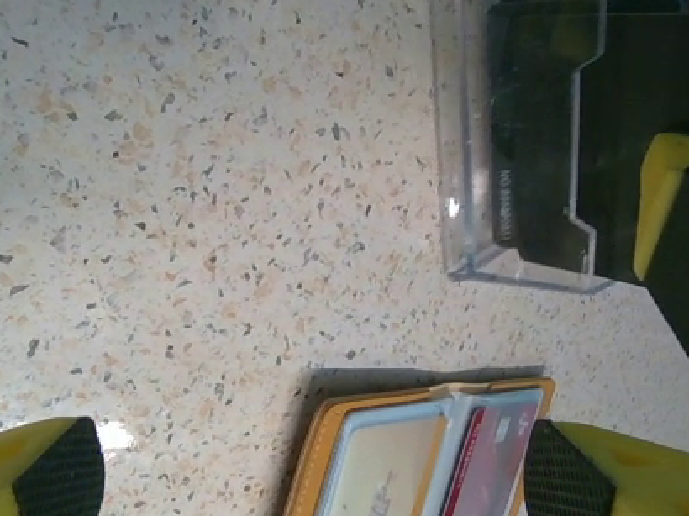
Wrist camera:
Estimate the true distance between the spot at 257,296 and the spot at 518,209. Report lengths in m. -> 0.098
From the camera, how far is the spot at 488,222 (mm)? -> 249
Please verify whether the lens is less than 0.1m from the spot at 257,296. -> no
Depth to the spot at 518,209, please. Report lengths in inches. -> 8.9
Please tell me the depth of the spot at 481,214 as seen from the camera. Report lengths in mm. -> 246
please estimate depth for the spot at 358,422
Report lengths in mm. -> 213
